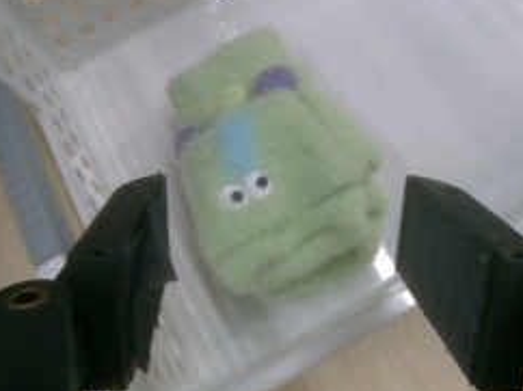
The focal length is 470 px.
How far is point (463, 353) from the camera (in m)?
0.076
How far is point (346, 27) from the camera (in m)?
0.270
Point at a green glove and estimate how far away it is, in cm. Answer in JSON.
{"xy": [277, 160], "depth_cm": 19.5}
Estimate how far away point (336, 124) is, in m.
0.200
